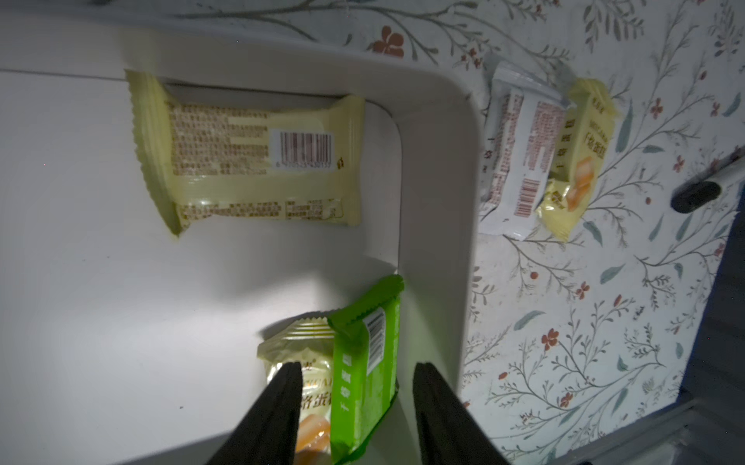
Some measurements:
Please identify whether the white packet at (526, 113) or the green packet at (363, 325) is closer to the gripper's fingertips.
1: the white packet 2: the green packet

2: the green packet

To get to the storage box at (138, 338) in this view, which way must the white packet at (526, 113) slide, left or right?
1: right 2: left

2: left

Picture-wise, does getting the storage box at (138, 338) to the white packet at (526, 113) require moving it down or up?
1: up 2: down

1: up

